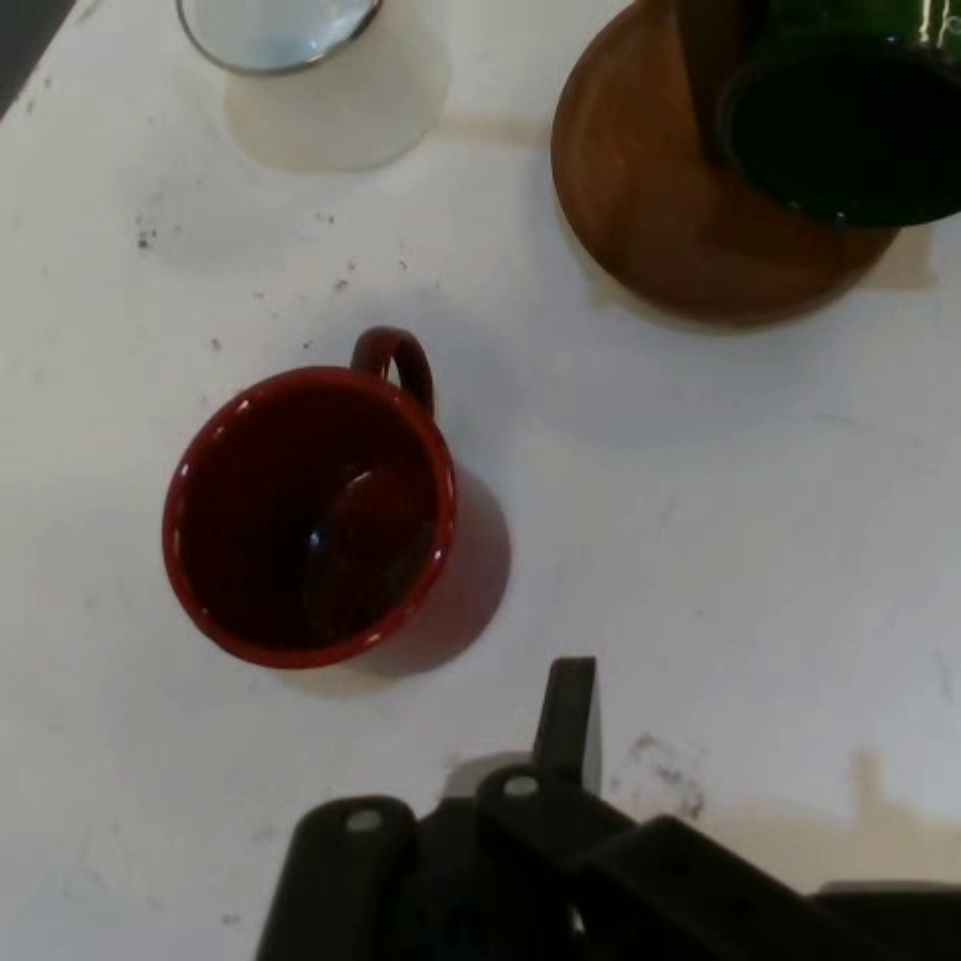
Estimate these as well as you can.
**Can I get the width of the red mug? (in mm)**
104 mm.

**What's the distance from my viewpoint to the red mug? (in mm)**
480 mm.

